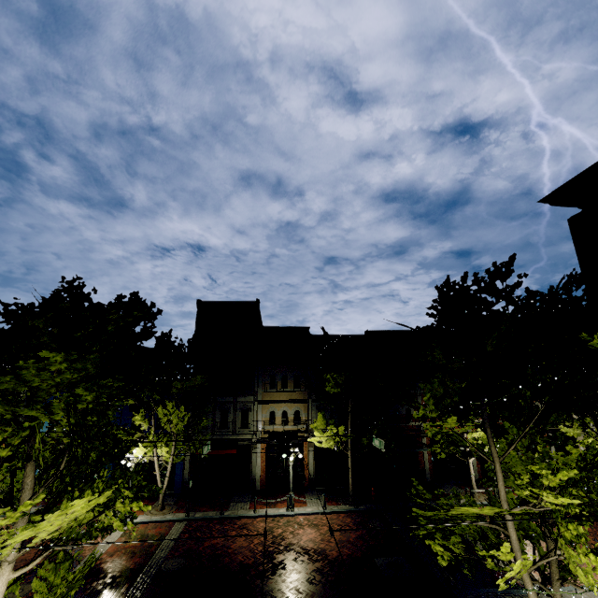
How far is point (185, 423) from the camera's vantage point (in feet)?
63.5

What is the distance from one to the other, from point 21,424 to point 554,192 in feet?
51.5

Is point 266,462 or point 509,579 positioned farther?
point 266,462

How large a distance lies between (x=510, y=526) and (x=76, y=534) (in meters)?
10.2

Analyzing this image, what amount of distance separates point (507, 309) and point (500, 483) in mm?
4737

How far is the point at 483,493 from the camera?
2075 cm

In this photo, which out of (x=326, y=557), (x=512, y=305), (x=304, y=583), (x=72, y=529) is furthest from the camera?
(x=326, y=557)

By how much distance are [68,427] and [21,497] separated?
7.57 feet

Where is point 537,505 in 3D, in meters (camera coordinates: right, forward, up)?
(5.35, 6.70, -4.62)

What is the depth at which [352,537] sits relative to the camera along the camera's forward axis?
1550cm

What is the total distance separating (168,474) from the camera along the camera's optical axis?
1925 centimetres

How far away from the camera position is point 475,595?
11227 mm

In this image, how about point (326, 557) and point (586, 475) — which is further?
point (326, 557)

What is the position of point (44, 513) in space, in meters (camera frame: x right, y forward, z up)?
(-5.71, 6.70, -4.81)

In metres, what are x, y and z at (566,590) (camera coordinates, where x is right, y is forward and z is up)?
(10.11, 11.30, -11.00)

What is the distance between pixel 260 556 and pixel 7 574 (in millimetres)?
11202

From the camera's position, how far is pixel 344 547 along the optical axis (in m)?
14.7

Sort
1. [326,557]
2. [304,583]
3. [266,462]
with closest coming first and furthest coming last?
1. [304,583]
2. [326,557]
3. [266,462]

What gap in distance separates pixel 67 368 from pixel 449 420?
807 cm

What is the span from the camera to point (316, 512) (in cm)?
1814

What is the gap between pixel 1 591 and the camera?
578 centimetres

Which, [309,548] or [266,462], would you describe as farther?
[266,462]

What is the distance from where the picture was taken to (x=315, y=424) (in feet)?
69.4
